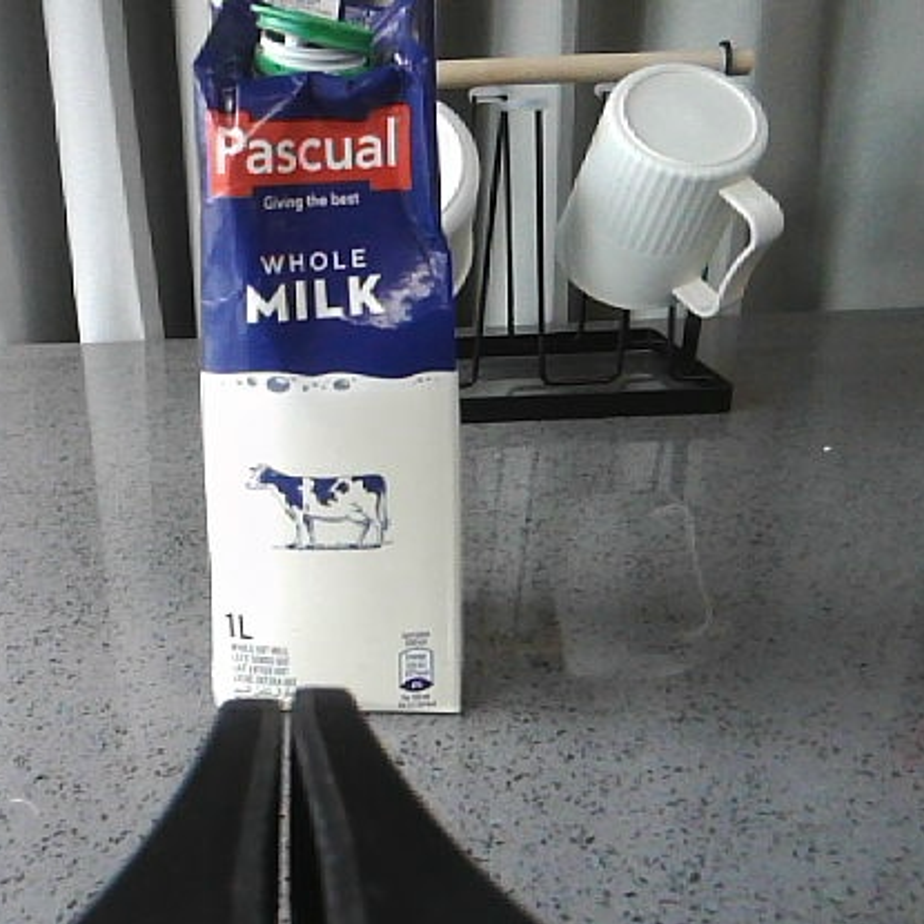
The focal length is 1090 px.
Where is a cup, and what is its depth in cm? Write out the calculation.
Position in the image: (677, 143)
Edges: (587, 158), (777, 233)
Apparent size = sqrt((777 - 587)**2 + (233 - 158)**2) = 204 px
True size ~ 9.7 cm
Distance from the camera = focal length * true size / apparent size = 1090 * 9.7 / 204 = 51.8 cm
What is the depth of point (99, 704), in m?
0.343
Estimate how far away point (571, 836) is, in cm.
27.9
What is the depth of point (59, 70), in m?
0.712
